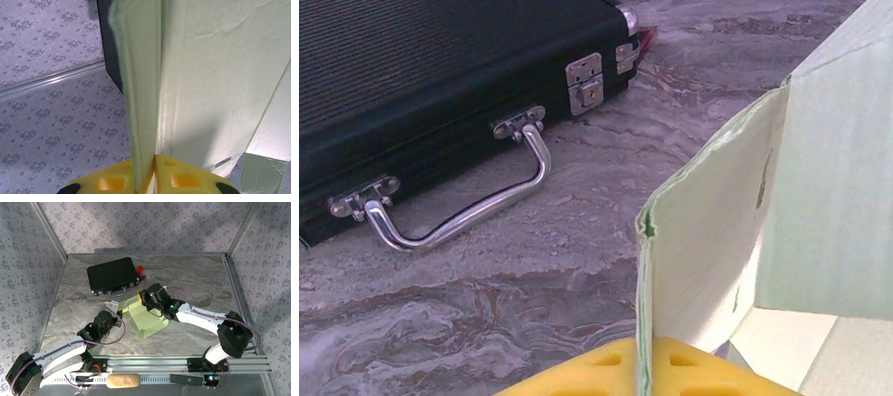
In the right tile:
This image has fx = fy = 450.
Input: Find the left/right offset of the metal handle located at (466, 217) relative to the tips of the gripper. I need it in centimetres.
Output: 10.0 centimetres left to line up with the metal handle located at (466, 217).
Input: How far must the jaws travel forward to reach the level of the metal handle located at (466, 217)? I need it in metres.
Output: Close to 0.153 metres.
